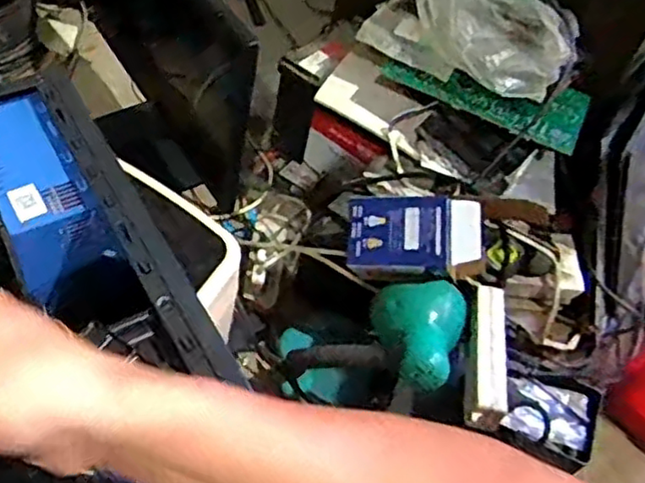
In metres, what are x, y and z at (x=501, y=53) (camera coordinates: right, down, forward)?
(0.212, -0.229, 0.835)

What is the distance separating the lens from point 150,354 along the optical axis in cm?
42.5

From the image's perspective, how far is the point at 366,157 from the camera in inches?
42.26

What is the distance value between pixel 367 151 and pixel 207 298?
16.57 inches

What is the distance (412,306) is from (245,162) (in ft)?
1.661

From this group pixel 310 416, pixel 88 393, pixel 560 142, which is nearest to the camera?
pixel 88 393

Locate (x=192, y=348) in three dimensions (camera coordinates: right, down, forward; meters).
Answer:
(-0.083, 0.066, 0.416)

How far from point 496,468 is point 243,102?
97.3 cm

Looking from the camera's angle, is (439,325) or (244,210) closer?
(439,325)

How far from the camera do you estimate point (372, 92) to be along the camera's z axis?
0.959 metres

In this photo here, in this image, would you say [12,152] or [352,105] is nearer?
[12,152]

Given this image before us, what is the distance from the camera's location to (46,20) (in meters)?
1.256

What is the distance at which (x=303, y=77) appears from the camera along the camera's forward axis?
1.040 m

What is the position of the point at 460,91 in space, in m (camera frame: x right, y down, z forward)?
(0.171, -0.193, 0.877)

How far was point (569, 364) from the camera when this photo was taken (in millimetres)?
965

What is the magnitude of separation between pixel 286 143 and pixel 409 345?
513mm

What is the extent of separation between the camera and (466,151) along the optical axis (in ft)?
3.022

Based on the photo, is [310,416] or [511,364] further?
[511,364]

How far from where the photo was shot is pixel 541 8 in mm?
818

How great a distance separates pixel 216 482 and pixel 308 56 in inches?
33.44

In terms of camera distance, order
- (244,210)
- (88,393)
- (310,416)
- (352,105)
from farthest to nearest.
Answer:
(244,210) → (352,105) → (310,416) → (88,393)

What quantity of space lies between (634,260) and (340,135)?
0.448m

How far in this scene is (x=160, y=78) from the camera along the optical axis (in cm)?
127.2
